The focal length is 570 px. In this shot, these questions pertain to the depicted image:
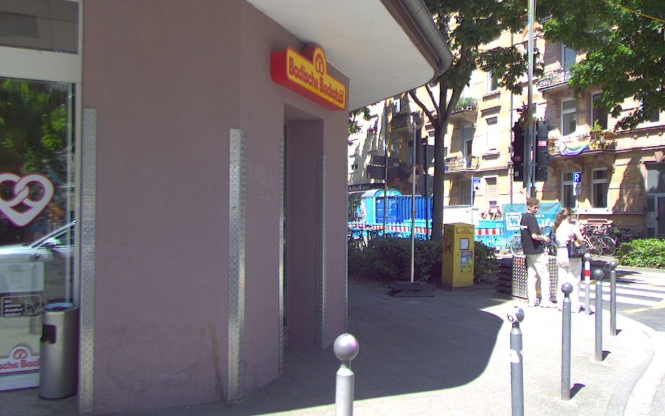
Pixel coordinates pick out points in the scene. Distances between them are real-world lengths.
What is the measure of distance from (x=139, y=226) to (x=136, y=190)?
24 cm

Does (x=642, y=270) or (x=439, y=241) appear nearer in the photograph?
(x=439, y=241)

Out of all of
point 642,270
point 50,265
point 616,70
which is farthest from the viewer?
point 616,70

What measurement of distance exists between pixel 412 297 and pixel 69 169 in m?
6.52

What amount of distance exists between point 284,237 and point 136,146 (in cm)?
220

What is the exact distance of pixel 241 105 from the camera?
464 centimetres

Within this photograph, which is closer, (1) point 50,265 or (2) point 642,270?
(1) point 50,265

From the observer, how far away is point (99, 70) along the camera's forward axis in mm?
3908

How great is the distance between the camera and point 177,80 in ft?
13.5

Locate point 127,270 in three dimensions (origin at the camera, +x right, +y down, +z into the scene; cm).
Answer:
(-141, 42, 397)

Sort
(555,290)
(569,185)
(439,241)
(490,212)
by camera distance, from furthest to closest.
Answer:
(490,212)
(569,185)
(439,241)
(555,290)

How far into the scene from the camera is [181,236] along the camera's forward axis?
411 centimetres

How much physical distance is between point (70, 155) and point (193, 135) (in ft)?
2.65

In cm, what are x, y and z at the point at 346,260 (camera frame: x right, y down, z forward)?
(33, 113, 1276)

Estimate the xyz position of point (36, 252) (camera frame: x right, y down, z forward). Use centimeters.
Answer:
(-191, 27, 374)

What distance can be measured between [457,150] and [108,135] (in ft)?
113

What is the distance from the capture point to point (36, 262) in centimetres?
373

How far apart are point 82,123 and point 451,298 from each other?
694 cm

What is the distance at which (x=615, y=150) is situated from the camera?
25.4 metres

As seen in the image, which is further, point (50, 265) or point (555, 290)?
point (555, 290)

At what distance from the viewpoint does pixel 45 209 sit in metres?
3.75

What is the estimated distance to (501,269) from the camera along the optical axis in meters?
10.2

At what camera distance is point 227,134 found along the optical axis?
4.47 meters
